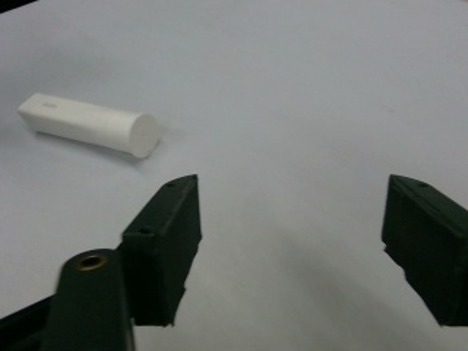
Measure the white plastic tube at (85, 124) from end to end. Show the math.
True size ≈ 9.1 cm
Edges: (17, 111), (158, 138)
Apparent size = √((158 − 17)² + (138 − 111)²) = 144 px
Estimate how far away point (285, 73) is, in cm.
23.8
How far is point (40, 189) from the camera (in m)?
0.18
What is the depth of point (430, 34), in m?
0.26
